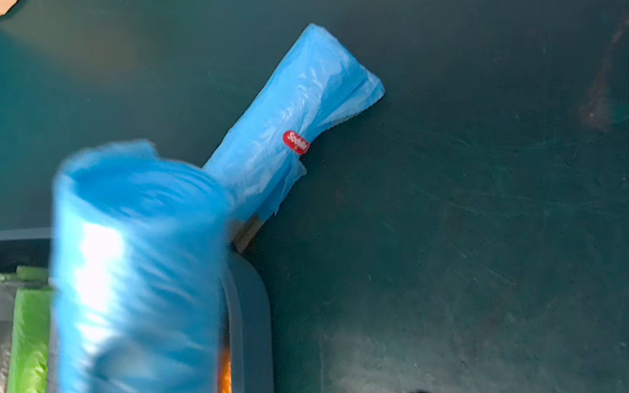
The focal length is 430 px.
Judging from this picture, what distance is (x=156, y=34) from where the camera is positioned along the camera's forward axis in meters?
0.373

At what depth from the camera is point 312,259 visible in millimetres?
295

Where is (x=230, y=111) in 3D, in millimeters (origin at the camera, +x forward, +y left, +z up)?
(333, 68, 63)

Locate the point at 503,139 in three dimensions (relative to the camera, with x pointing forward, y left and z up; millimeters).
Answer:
(267, -98, 29)

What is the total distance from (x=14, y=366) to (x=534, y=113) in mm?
360

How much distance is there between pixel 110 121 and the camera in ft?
1.246

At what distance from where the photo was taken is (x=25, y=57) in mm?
447

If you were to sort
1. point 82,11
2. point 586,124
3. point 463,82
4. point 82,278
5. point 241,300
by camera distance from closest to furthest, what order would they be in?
point 82,278 → point 241,300 → point 586,124 → point 463,82 → point 82,11

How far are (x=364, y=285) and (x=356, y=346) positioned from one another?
0.115 ft

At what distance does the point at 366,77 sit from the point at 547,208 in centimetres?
11.6

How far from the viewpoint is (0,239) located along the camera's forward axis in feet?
1.011

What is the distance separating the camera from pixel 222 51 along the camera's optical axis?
344 millimetres

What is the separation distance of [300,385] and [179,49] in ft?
0.886

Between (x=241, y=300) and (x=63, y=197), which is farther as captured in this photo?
(x=241, y=300)

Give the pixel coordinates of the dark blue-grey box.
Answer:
(252,354)

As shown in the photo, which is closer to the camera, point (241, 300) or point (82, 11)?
point (241, 300)

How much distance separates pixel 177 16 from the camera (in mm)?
367

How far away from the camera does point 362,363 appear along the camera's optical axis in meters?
0.275

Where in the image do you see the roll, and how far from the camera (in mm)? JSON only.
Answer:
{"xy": [137, 328], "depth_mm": 103}
